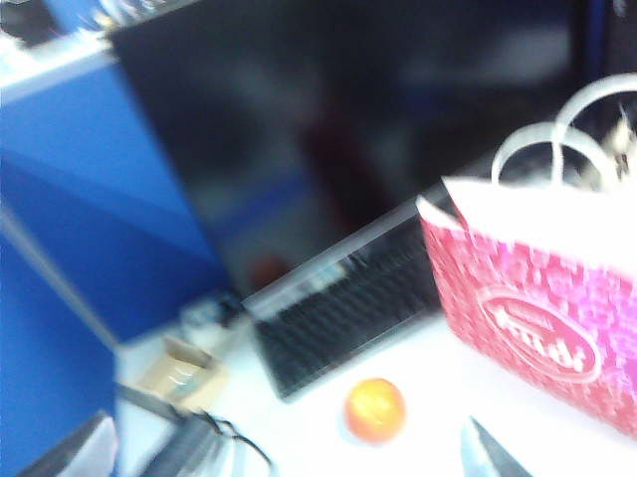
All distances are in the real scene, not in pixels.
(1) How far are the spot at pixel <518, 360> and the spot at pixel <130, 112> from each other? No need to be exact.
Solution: 571 mm
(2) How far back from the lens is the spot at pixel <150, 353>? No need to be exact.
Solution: 768 mm
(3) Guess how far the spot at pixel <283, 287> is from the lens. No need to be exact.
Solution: 594 mm
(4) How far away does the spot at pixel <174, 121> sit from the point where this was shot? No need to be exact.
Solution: 436 mm
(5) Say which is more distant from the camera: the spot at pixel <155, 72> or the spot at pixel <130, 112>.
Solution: the spot at pixel <130, 112>
